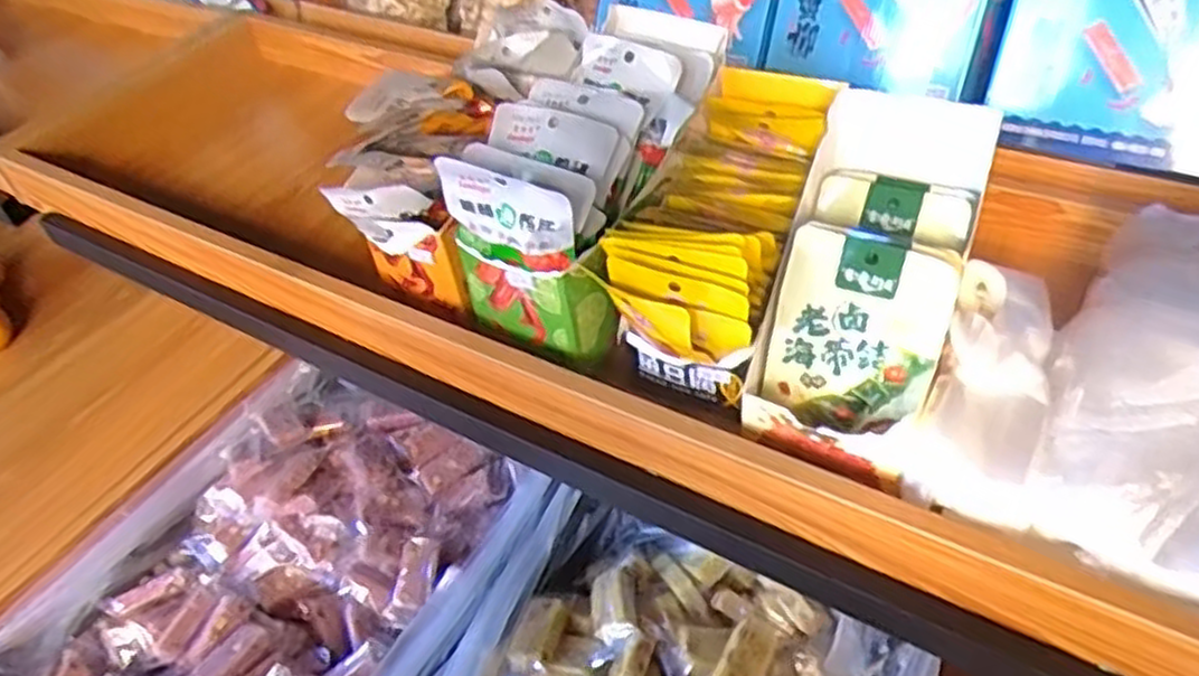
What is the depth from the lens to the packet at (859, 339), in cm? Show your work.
Edge pixels: (880, 237), (834, 429)
Physical size across the view ≈ 11.5 cm
Size in the image = √((880 − 834)² + (429 − 237)²) = 197 px
Focal length ≈ 840 px
Distance from the camera = focal length × physical size / size in the image = 840 × 11.5 / 197 = 49.0 cm
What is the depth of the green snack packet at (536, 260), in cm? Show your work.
Edge pixels: (436, 159), (601, 360)
Physical size across the view ≈ 17.1 cm
Size in the image = √((601 − 436)² + (360 − 159)²) = 260 px
Distance from the camera = focal length × physical size / size in the image = 840 × 17.1 / 260 = 55.2 cm
